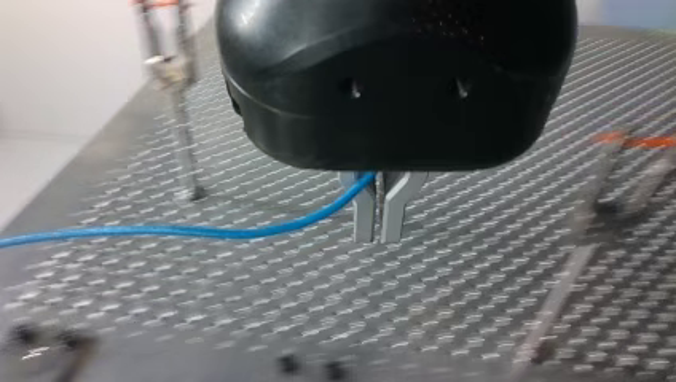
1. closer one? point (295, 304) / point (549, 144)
Looking at point (295, 304) and point (549, 144), the camera sits closer to point (295, 304).
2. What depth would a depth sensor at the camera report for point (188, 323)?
The distance from the camera to point (188, 323) is 33.0 cm.
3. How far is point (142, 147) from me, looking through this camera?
The depth at point (142, 147) is 48.4 cm.
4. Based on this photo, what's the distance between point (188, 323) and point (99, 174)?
Straight-line distance, point (188, 323) to point (99, 174): 20.1 cm.
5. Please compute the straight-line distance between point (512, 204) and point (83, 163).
The actual distance between point (512, 204) and point (83, 163) is close to 40.1 cm.
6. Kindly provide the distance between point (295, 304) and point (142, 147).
As the crow flies, point (295, 304) to point (142, 147) is 25.2 cm.
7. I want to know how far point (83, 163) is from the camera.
From where the picture was taken, point (83, 163) is about 46.1 cm away.
